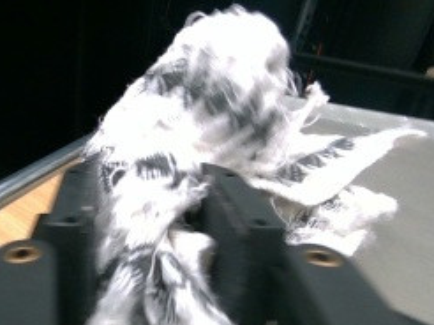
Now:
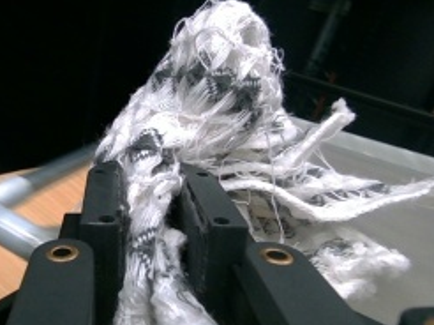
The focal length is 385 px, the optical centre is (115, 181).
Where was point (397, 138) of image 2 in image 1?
[391, 104]
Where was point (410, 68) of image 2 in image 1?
[396, 31]
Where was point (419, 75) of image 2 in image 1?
[406, 37]
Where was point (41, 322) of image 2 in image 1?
on the gripper
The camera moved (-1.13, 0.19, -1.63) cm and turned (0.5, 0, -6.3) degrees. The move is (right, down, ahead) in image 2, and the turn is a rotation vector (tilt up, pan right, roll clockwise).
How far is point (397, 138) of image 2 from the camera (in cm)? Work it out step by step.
Match in image 1: (391, 104)
Lens distortion: small
Corrected for the turn = (391, 104) rotated by (-0.5, 0, 6.3) degrees = (397, 138)
Shift in x = 397 - 397 = 0 px, too small to triangulate
Estimated depth ~ 138.7 cm
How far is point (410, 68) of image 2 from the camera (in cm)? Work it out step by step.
Match in image 1: (396, 31)
Lens distortion: small
Corrected for the turn = (396, 31) rotated by (-0.5, 0, 6.3) degrees = (410, 66)
Shift in y = 66 - 68 = -2 px, too small to triangulate
Estimated depth ~ 136.1 cm
